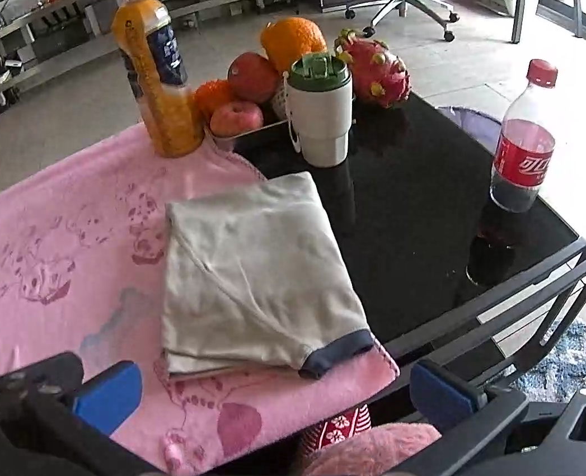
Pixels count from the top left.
(1) Along the viewing direction, how far away is point <520, 456>? Answer in cm.
Solution: ~5.8 centimeters
(2) Let me know the depth of point <519, 249>. Answer in cm.
Solution: ~45.3 centimeters
(3) how much farther is point <316, 168> compared to point <482, 263>
Answer in cm.
Solution: ~14.0 centimeters
(4) Depth of point <574, 343> from the viewer? Answer in cm.
Solution: ~73.6 centimeters
(5) Could you estimate how far point <226, 248> is from the camera? Answer in cm.
Solution: ~49.7 centimeters
(6) How far away does point <315, 161> sit from the point where this was shot? Answer in cm.
Solution: ~57.5 centimeters
(7) How far are point <519, 249> and point <574, 343> from each other? Answer in cm.
Solution: ~48.8 centimeters
